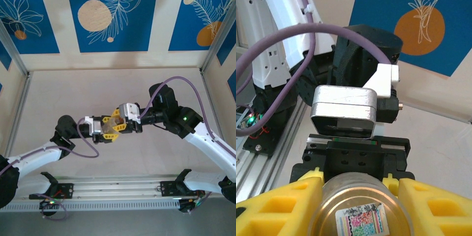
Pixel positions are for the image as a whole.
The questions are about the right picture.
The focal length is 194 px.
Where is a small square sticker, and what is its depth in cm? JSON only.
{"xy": [360, 218], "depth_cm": 7.2}
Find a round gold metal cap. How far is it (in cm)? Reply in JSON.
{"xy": [362, 207], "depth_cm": 7.3}
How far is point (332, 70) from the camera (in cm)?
22.8
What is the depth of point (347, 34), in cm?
15.3
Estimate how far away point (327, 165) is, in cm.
17.1
